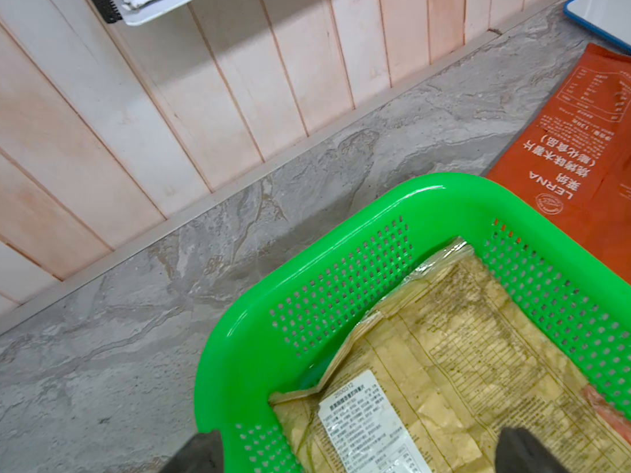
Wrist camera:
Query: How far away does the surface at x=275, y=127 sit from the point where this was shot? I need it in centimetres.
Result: 48.9 centimetres.
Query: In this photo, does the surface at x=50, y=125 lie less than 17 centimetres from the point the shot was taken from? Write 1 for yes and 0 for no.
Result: 0
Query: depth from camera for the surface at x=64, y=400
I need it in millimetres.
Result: I'd estimate 394 millimetres.
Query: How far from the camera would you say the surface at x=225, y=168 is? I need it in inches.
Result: Looks like 19.5 inches.
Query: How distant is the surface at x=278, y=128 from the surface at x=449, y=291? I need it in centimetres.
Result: Roughly 29.3 centimetres.
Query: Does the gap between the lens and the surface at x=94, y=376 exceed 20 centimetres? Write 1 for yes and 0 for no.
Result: 1
